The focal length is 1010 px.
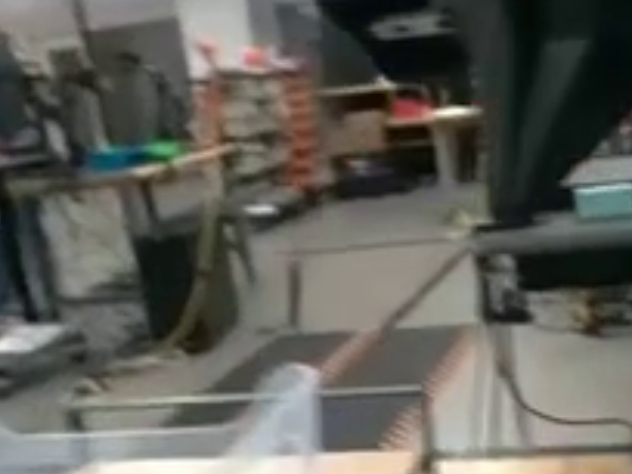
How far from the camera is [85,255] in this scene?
484.3 cm

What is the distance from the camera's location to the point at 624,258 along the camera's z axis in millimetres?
981

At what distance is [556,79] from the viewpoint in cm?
31.1

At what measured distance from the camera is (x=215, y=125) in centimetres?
516.7

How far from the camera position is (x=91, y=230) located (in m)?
4.845

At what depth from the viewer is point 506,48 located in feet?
1.062

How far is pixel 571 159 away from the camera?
0.317 metres

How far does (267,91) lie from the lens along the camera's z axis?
5222 mm
